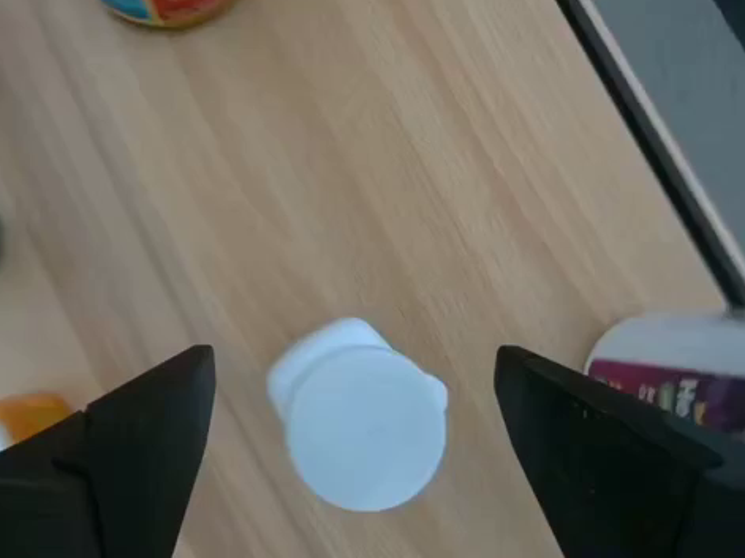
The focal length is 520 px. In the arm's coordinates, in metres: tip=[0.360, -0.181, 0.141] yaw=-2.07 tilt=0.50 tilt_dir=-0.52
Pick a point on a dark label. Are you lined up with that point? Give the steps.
Dark label: pixel (696, 383)
Going straight down, the gripper lands at: (357, 362)
Offset right in the image ~ 0.100 m
Offset up in the image ~ -0.007 m
Image right, in the arm's axes = (cos(yaw), sin(yaw)) = (cos(-2.07), sin(-2.07)) = (-0.479, -0.878)
Image up, in the arm's axes = (-sin(yaw), cos(yaw)) = (0.878, -0.479)
Move = offset right * image right + offset up * image up = 0.100 * (-0.479, -0.878) + (-0.007) * (0.878, -0.479) = (-0.054, -0.084) m
New position = tip + move = (0.360, -0.181) + (-0.054, -0.084) = (0.306, -0.265) m
Length of the move = sqrt((-0.054)**2 + (-0.084)**2) = 0.100 m
Lined up (within 0.02 m)? 0.100 >= 0.02, so no
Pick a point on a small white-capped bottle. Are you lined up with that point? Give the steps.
Small white-capped bottle: pixel (361, 416)
Going straight down, the gripper lands at: (357, 362)
Offset right in the image ~ 0.001 m
Offset up in the image ~ -0.013 m
Image right, in the arm's axes = (cos(yaw), sin(yaw)) = (cos(-2.07), sin(-2.07)) = (-0.479, -0.878)
Image up, in the arm's axes = (-sin(yaw), cos(yaw)) = (0.878, -0.479)
Move = offset right * image right + offset up * image up = 0.001 * (-0.479, -0.878) + (-0.013) * (0.878, -0.479) = (-0.012, 0.005) m
New position = tip + move = (0.360, -0.181) + (-0.012, 0.005) = (0.348, -0.176) m
Length of the move = sqrt((-0.012)**2 + 0.005**2) = 0.013 m
Lined up (within 0.02 m)? 0.013 < 0.02, so yes
